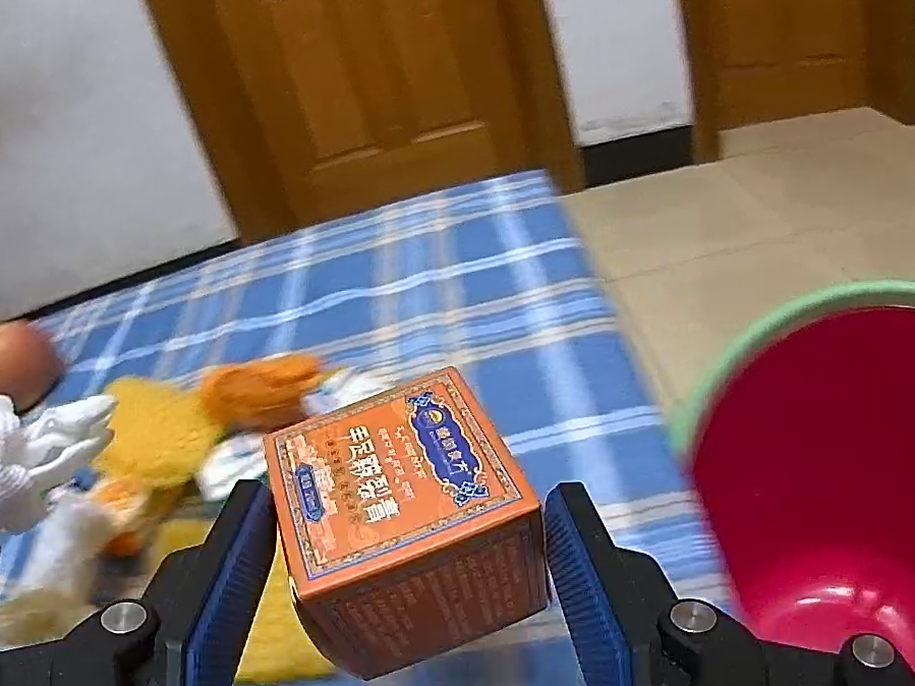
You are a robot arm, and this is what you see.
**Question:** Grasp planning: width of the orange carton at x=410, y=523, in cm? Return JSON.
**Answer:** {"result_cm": 4.4}

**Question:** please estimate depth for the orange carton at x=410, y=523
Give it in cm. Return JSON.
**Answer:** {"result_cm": 10.3}

